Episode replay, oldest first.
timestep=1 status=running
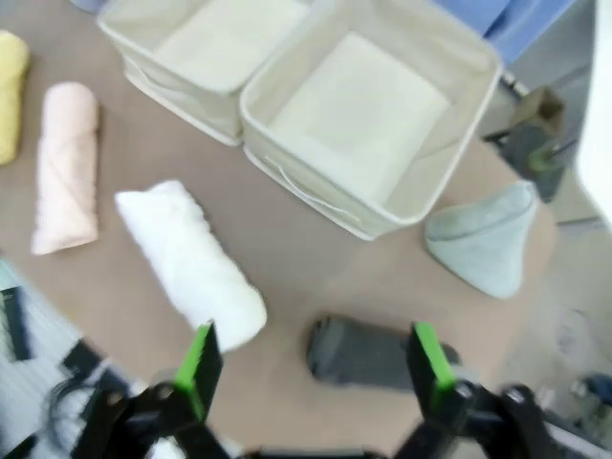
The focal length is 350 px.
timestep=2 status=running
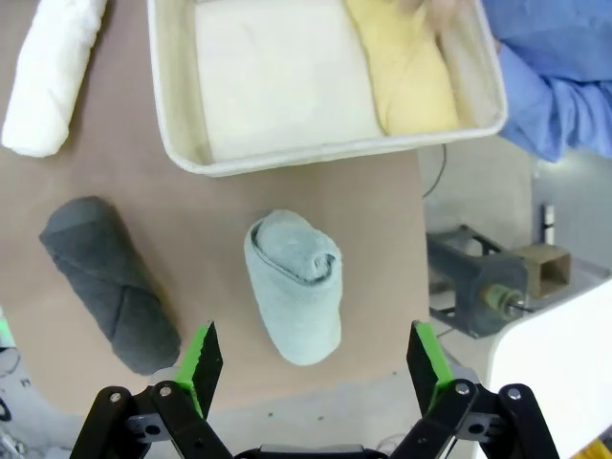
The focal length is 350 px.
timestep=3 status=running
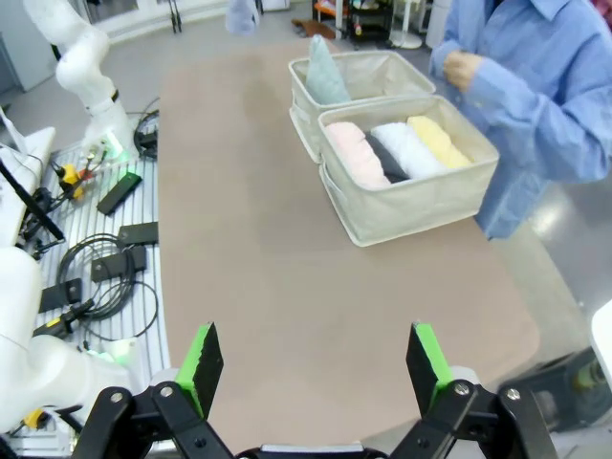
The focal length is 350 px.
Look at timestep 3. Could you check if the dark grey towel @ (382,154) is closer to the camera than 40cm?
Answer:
Nope
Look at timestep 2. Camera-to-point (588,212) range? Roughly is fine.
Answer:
The depth is 156cm.
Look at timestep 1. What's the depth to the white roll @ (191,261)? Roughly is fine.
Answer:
Roughly 36cm from the viewpoint.
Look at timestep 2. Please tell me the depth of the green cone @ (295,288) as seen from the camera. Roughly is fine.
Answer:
I'd say 22cm.
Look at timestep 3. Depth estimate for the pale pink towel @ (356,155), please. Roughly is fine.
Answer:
Estimated at 58cm.
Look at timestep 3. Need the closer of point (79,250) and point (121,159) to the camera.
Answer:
Point (79,250).
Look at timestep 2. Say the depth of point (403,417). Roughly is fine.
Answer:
158cm.
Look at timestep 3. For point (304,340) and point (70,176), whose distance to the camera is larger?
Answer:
I think point (70,176).
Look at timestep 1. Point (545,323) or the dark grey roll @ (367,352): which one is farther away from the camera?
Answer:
I think point (545,323).
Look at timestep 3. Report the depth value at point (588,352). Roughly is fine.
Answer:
Point (588,352) sits about 91cm away.
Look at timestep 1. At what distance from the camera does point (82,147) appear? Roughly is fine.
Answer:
Approximately 36cm.
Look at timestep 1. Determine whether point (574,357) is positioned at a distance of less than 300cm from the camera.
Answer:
Yep
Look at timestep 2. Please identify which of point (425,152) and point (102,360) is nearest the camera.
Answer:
Should be point (102,360).
